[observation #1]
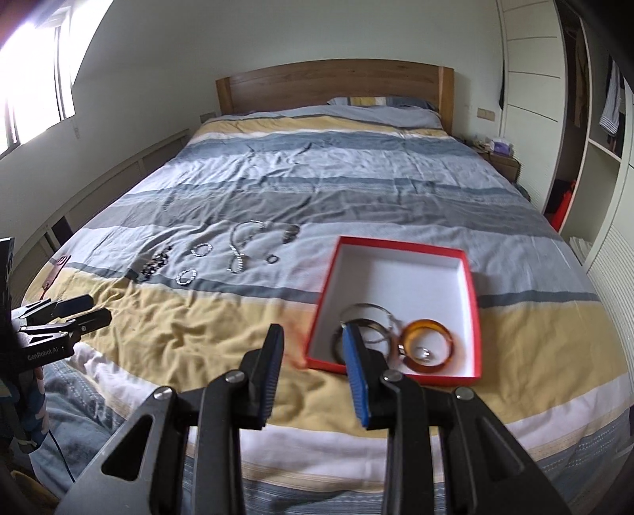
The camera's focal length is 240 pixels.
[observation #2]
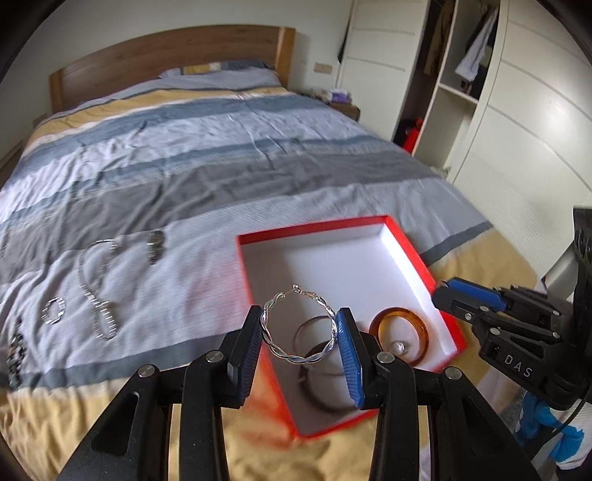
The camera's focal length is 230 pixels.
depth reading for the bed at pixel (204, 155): 0.46 metres
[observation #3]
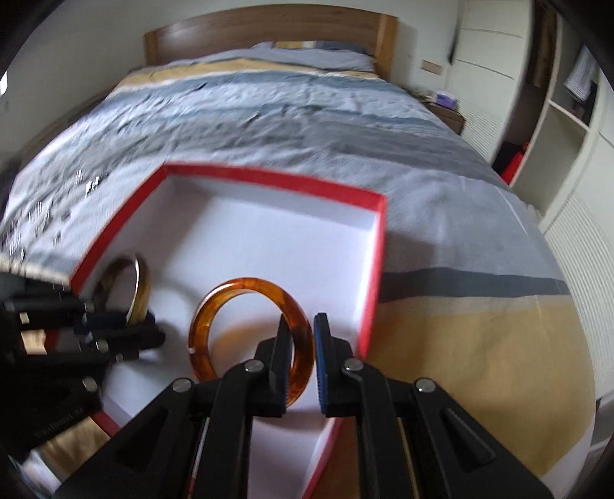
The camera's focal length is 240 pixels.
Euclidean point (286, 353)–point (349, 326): 0.06 metres
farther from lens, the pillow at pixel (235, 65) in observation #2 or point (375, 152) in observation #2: the pillow at pixel (235, 65) in observation #2
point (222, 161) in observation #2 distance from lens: 0.45 metres
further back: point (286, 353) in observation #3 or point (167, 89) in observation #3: point (167, 89) in observation #3
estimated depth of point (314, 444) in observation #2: 0.14 metres
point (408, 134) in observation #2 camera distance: 1.39 metres
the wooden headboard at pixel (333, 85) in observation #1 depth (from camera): 1.41 metres
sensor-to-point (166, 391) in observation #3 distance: 0.06 metres
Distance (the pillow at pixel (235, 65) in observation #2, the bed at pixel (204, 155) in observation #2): 1.24 metres
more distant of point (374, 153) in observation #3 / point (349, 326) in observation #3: point (374, 153) in observation #3
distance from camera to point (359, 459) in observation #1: 0.18 metres
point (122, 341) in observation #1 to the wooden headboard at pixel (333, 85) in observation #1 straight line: 1.88 metres
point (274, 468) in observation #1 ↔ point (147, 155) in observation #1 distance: 2.13 metres
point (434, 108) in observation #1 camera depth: 1.34 metres
